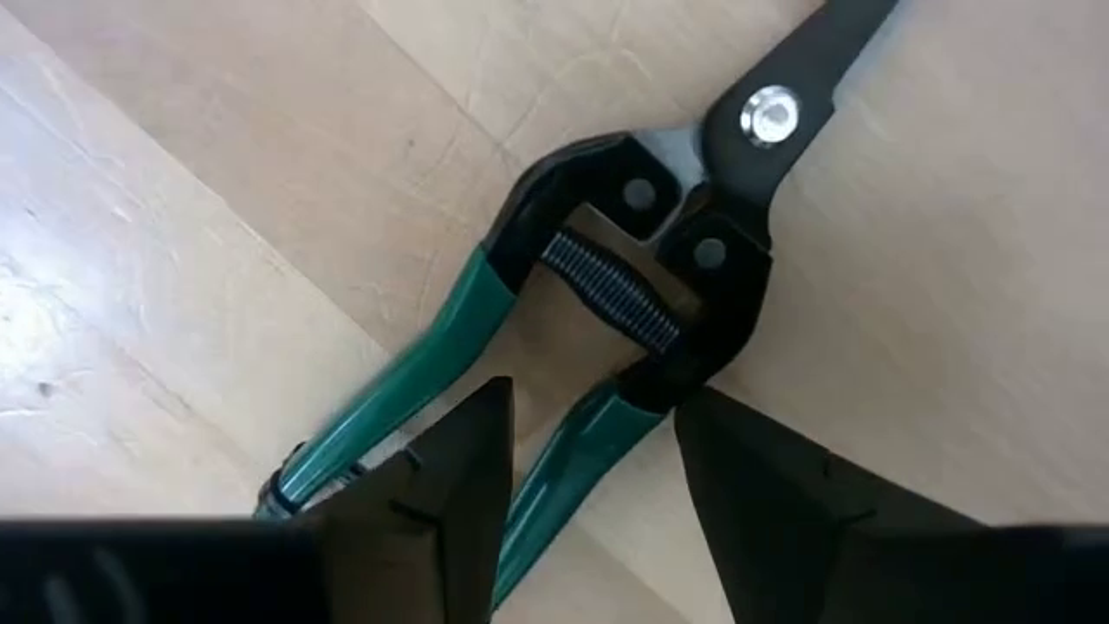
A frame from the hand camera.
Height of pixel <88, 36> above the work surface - 0.0 inches
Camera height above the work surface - 3.6 inches
